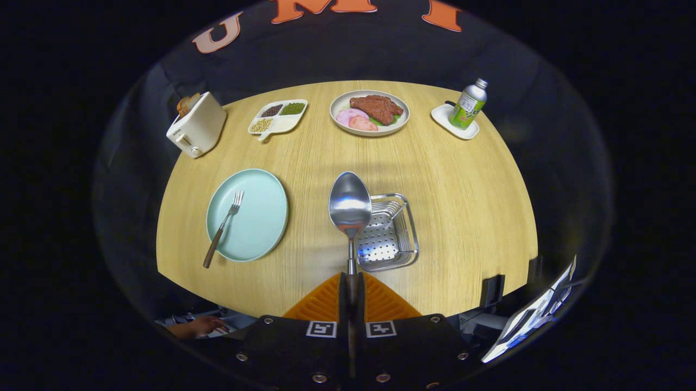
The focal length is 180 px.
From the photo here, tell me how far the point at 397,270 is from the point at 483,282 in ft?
0.648

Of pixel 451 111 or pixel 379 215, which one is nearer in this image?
pixel 379 215

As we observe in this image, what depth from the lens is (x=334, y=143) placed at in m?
0.381

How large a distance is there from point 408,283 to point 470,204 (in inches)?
8.78

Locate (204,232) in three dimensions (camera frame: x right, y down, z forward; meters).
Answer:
(-0.357, 0.084, 0.314)

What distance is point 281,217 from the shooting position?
1.018ft

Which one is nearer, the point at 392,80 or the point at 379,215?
the point at 379,215

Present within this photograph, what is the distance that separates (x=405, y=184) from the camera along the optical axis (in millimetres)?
338

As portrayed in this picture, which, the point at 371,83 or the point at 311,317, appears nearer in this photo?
the point at 311,317

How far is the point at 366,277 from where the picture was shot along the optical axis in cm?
12.9

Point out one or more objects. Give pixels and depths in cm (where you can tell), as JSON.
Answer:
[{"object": "small white dish", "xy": [465, 134], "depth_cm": 38.5}, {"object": "desk", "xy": [462, 190], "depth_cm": 32.9}, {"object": "fork", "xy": [213, 245], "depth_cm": 25.8}, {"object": "wire holder", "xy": [389, 232]}]

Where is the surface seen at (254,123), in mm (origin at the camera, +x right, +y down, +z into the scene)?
(-285, -264, 414)

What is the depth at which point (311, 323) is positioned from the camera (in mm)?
64

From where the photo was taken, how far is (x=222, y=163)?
38.5 cm

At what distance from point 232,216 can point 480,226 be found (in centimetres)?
52.4

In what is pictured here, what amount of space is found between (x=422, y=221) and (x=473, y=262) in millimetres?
148

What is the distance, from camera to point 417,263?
11.12 inches

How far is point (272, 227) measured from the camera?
0.308 metres
